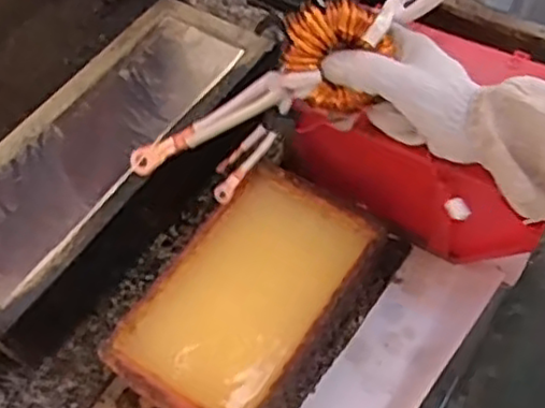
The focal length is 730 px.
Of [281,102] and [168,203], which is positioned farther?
[168,203]

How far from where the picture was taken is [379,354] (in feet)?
1.922

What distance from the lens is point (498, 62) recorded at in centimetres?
59.1

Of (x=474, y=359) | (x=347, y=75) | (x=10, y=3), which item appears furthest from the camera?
(x=474, y=359)

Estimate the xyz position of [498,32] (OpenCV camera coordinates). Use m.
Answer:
(0.223, -0.169, 0.695)

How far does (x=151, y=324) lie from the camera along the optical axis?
0.574 metres

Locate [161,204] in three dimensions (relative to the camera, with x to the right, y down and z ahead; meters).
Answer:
(-0.093, -0.001, 0.634)

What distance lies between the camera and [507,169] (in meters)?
0.484

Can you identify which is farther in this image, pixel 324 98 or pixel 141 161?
pixel 141 161

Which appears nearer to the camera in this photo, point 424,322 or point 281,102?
point 281,102

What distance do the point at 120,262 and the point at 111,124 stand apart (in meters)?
0.121

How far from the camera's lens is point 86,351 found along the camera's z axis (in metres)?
0.622

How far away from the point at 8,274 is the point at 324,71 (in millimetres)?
284

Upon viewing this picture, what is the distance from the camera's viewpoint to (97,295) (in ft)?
2.013

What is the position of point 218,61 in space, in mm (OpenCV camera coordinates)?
(-51, -135, 685)

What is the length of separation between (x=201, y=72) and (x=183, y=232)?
14.9cm

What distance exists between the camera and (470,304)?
0.591 m

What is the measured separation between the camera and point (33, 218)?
0.605 metres

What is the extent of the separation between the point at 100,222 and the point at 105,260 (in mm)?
35

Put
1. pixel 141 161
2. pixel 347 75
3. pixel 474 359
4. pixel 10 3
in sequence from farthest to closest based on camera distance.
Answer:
pixel 474 359 > pixel 10 3 > pixel 141 161 > pixel 347 75

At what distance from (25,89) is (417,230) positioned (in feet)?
1.448

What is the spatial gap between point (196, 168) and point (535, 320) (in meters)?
0.952

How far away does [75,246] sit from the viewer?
1.912ft
